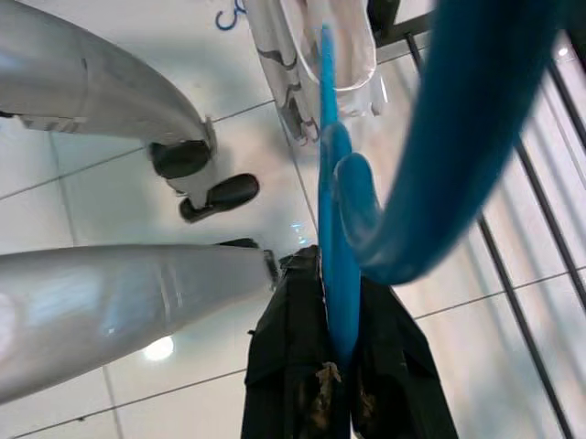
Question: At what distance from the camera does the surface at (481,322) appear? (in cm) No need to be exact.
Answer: 72 centimeters

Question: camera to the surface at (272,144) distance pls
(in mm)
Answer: 782 millimeters

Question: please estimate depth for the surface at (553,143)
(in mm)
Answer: 736 millimeters

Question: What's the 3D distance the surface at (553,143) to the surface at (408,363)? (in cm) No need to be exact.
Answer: 85 centimeters

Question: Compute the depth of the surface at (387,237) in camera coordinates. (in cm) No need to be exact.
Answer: 6 centimeters

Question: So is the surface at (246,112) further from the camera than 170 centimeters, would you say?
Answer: no

